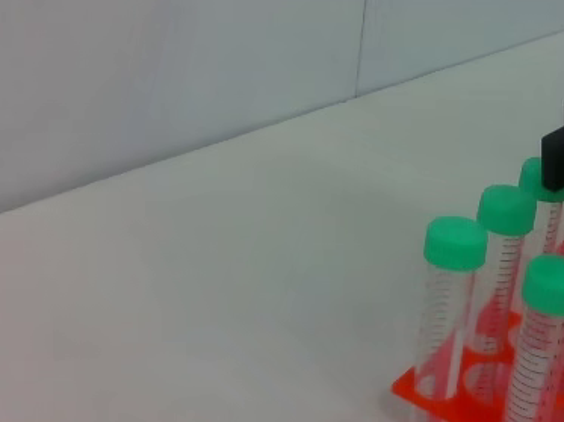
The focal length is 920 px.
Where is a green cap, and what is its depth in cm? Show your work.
Position in the image: (557, 282)
Opposite edges: (550, 315), (562, 257)
Size in pixels = sqrt((562 - 550)^2 + (315 - 257)^2) = 59 px
Real size ≈ 1.9 cm
Distance = focal length * real size / size in pixels = 920 * 1.9 / 59 = 29.6 cm
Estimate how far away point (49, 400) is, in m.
0.382
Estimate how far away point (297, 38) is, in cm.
65.8
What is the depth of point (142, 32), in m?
0.548
